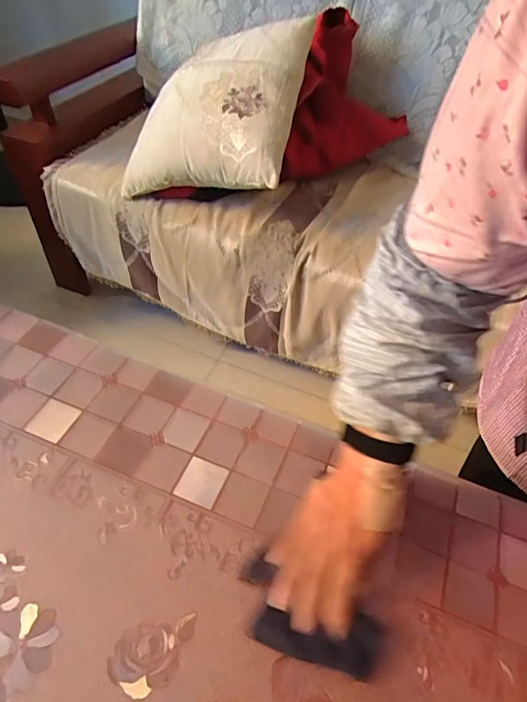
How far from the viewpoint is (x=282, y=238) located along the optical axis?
0.96 meters

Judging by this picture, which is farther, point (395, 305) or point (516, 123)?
point (395, 305)

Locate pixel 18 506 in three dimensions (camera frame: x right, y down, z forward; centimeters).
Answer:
(-26.1, 16.7, 47.7)

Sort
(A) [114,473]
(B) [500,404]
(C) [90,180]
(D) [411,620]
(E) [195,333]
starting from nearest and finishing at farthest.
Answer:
(D) [411,620], (A) [114,473], (B) [500,404], (C) [90,180], (E) [195,333]

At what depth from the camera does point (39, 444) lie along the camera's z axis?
1.717 ft

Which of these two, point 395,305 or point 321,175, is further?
point 321,175

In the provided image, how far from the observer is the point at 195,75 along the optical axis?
3.106 feet

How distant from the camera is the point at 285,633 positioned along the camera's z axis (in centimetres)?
40.2

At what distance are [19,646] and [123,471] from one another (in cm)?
17.9

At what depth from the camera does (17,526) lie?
0.46 meters

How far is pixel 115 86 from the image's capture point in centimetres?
134.5

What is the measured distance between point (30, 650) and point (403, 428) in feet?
1.27

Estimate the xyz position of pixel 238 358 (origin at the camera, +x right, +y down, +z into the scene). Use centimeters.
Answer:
(-6.8, 2.3, 122.4)

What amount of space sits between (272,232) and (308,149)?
0.25 m

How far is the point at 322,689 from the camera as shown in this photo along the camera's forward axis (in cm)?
38.5

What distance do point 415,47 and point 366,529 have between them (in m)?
1.12

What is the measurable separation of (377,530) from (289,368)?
79.4 centimetres

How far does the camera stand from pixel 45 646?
0.40 m

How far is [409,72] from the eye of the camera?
1076mm

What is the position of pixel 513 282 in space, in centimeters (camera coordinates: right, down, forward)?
(18.4, -5.0, 32.4)

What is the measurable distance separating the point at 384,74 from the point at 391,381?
1.00m

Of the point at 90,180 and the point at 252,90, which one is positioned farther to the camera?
the point at 90,180

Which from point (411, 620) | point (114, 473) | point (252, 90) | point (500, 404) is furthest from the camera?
point (252, 90)
